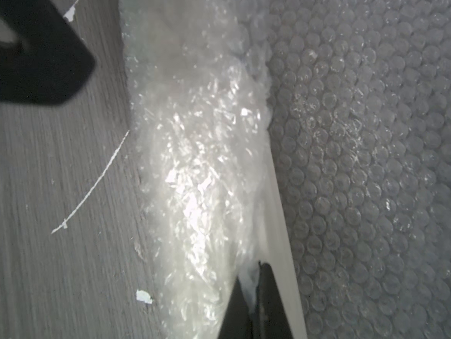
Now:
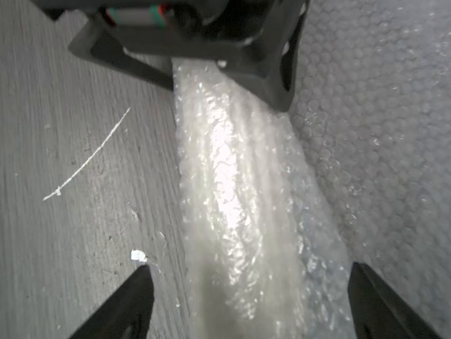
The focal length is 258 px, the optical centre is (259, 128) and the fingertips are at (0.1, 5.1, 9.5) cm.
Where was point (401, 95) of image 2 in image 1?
out of view
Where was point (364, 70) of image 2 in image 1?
[415, 53]
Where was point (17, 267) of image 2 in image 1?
[34, 299]
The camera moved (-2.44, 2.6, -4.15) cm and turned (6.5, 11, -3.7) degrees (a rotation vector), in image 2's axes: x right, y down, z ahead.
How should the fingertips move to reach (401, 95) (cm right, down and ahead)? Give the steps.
In image 1: out of view, so can't triangulate
Depth ≈ 20.5 cm
Right of the camera ≈ 11.4 cm
Down from the camera ≈ -2.4 cm
Offset = (right, down, depth) − fingertips = (11.4, -2.4, 20.5) − (0.1, 5.1, 9.5) = (11.3, -7.5, 11.0) cm
Between the fingers? no
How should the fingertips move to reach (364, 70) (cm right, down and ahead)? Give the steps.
In image 1: (415, 53)
Lens distortion: small
Without the rotation = (415, 53) rotated by (-6.5, -11, 3.7) degrees = (354, 97)
Shift in y = 97 − 70 = 27 px
Pixels from centre = 97 − 128 = -31 px
Depth = (focal length × move down − pixels from centre × move ahead) ÷ shift = (258 × 2.6 − (-31) × (-4.15)) ÷ 27 = (670.8 − 128.65) ÷ 27 = 542.15 ÷ 27 = 20.1 cm
Right of the camera ≈ 8.3 cm
Down from the camera ≈ -4.2 cm
Offset = (right, down, depth) − fingertips = (8.3, -4.2, 20.1) − (0.1, 5.1, 9.5) = (8.2, -9.3, 10.6) cm
Between the fingers? no
